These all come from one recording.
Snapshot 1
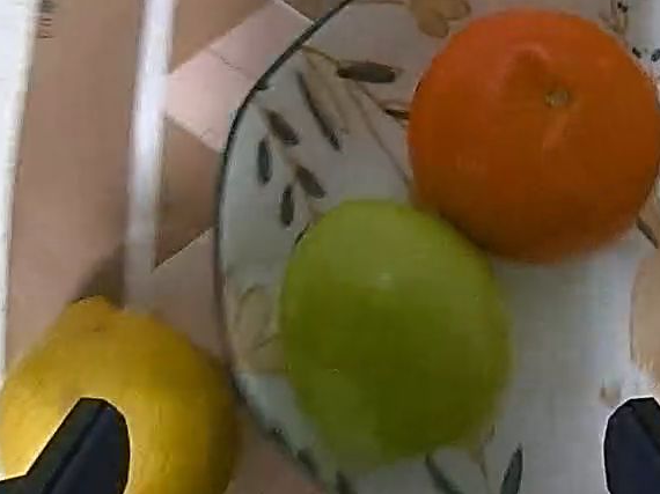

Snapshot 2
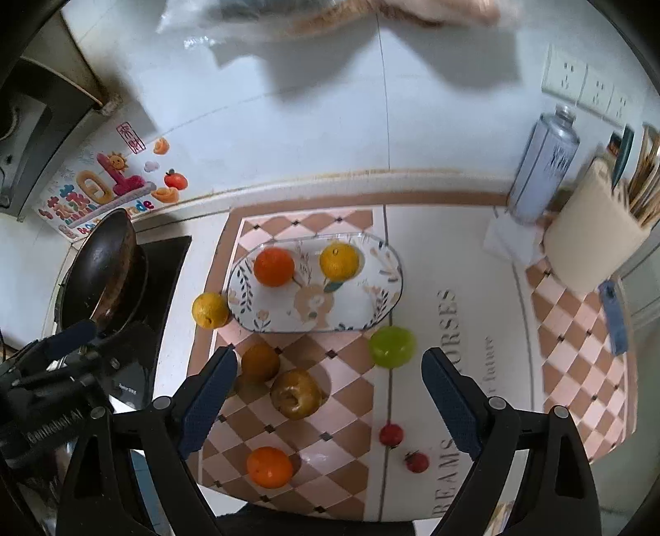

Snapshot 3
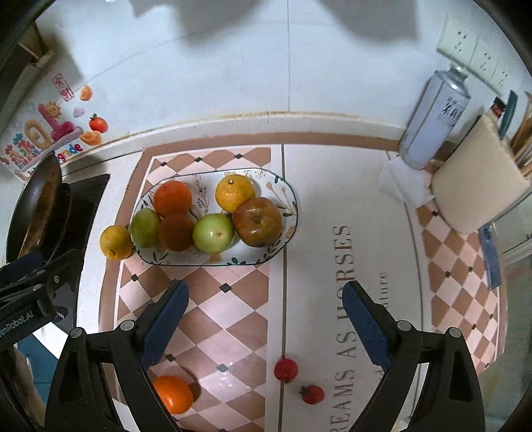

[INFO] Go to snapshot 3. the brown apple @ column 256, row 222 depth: 0.244 metres
